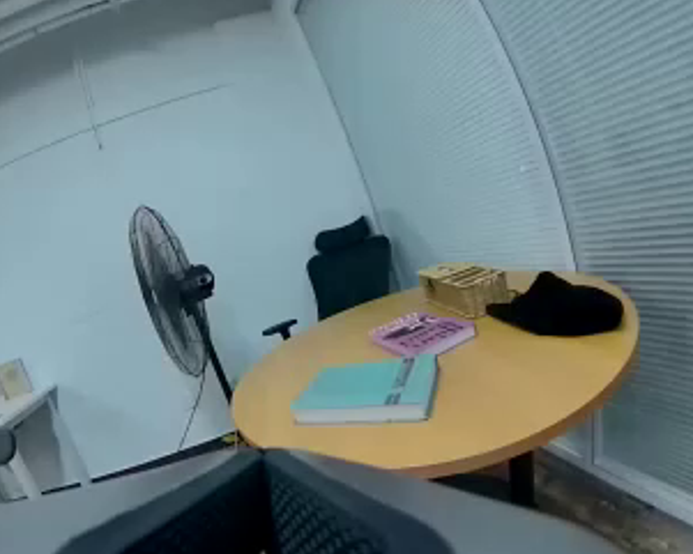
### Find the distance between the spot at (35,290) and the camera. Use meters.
1.463 m

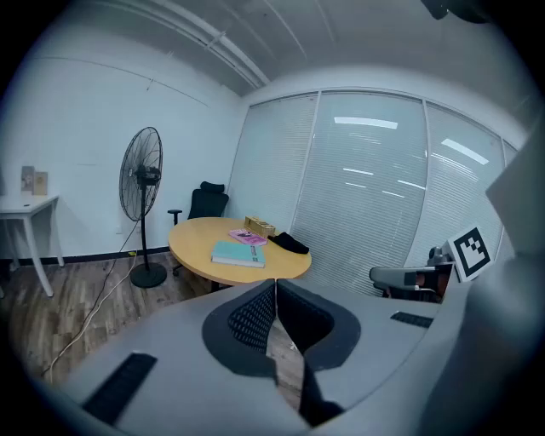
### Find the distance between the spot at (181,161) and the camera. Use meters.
1.325 m

